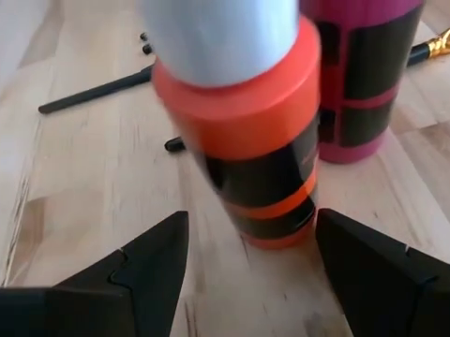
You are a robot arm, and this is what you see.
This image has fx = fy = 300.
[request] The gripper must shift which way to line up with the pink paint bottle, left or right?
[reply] right
